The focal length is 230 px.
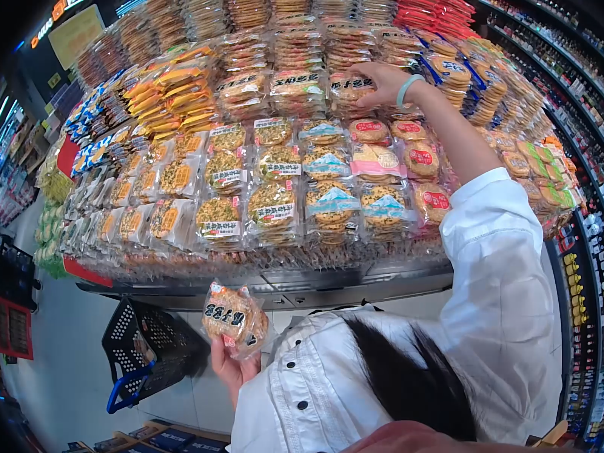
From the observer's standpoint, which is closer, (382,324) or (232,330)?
(382,324)

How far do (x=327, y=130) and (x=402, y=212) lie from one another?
200 mm

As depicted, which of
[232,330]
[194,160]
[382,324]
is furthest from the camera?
[194,160]

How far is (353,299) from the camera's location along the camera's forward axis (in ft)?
4.666

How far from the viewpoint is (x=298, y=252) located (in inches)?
17.79

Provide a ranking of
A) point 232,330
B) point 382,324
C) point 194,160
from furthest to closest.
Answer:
1. point 194,160
2. point 232,330
3. point 382,324

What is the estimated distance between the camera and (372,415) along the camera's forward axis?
0.139 m

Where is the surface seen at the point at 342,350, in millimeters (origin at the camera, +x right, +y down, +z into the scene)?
(44, 138, 231)

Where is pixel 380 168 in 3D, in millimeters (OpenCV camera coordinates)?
(131, -99, 369)

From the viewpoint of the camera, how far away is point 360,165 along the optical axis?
1.234ft

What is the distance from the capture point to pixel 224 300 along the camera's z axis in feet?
1.096

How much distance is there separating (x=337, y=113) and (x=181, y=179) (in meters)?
0.323

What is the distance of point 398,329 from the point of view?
0.702 feet

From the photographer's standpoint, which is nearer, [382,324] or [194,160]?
[382,324]

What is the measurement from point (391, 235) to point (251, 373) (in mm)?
331

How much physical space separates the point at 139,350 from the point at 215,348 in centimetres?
126.8

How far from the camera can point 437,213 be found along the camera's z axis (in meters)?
0.319

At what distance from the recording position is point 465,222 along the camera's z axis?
0.792 ft

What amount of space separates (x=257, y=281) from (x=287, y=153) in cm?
45.3

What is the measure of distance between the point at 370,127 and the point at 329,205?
0.619 ft

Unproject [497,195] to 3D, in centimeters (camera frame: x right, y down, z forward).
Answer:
(22.9, -4.2, 20.3)

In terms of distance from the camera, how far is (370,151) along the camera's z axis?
0.381 m
